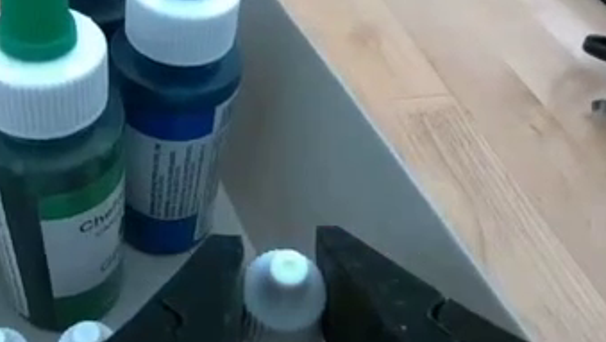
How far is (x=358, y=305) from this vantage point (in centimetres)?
7.9

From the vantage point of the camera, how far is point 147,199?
0.549 ft

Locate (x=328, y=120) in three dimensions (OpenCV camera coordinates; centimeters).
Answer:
(0.6, -1.3, 15.3)

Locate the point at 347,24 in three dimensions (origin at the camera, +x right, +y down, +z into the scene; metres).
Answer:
(0.023, -0.079, 0.317)

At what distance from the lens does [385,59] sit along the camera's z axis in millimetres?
303

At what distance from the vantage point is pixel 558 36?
35.9cm

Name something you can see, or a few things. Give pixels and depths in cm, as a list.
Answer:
- small white-capped bottle (276, 307): 9.3 cm

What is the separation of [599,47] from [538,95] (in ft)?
0.143

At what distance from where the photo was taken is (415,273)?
134mm

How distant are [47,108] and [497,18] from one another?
12.15 inches

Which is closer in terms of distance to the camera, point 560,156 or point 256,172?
point 256,172

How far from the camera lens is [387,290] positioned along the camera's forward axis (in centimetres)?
7.8

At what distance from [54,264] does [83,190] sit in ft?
0.092

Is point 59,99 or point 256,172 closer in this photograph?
point 59,99

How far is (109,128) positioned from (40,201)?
0.072 feet

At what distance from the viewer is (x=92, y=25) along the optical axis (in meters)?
0.115

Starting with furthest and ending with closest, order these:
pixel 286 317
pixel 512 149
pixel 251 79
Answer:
pixel 512 149 → pixel 251 79 → pixel 286 317

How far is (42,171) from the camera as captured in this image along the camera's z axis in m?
0.114
